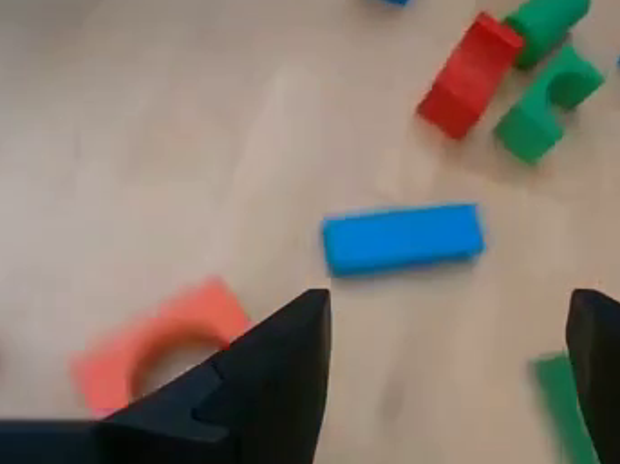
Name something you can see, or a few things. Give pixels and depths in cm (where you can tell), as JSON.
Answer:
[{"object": "blue bar", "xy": [403, 237], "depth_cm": 26.7}, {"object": "green bar", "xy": [573, 428]}, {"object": "orange arch", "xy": [167, 347], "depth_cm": 23.3}]

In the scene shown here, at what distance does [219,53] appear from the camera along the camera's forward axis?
0.980ft

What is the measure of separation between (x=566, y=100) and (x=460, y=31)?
74 mm

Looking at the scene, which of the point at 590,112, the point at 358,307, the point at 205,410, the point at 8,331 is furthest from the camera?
the point at 590,112

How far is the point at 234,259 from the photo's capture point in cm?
26.5

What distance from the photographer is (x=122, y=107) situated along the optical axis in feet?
0.92

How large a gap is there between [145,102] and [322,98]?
8.5 centimetres

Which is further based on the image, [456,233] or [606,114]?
[606,114]

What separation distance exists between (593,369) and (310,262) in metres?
0.19

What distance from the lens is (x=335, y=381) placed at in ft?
0.83

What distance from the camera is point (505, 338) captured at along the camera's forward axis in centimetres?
27.5

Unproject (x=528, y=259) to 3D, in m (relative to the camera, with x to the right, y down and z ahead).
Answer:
(0.113, 0.014, 0.292)

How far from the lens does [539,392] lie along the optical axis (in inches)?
10.60

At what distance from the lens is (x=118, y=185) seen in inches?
10.51

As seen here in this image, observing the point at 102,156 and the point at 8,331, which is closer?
the point at 8,331

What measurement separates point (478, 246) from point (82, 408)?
180 mm

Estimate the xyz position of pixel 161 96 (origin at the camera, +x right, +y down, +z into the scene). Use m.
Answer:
(-0.069, -0.064, 0.285)

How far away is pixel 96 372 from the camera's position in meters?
0.21
